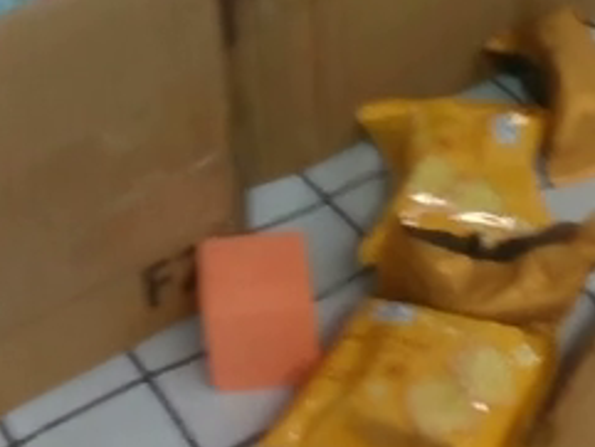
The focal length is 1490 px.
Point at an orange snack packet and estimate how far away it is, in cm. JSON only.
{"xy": [423, 396], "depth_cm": 45.7}
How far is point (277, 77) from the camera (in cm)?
54.3
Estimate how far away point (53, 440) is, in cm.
48.8
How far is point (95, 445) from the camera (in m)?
0.485
